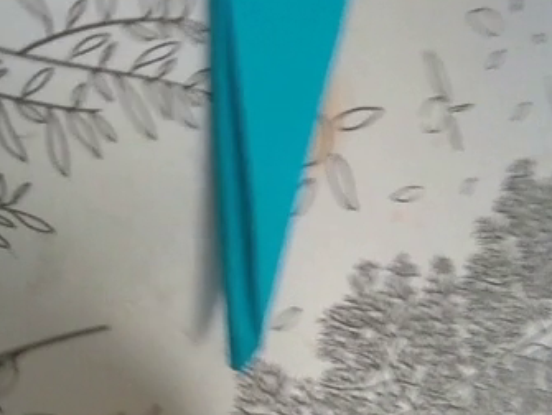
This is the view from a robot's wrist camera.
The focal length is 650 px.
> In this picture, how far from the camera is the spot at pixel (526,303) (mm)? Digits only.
157
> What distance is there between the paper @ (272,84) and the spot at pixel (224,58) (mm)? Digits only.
8
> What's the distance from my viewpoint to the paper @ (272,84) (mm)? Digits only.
92
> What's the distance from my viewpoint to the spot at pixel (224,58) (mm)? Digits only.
87
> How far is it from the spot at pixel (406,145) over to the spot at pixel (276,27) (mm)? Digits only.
36
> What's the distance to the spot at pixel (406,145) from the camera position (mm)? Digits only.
115
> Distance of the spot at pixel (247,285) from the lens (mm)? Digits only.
94
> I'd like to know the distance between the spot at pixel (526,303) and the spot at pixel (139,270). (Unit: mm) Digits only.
108
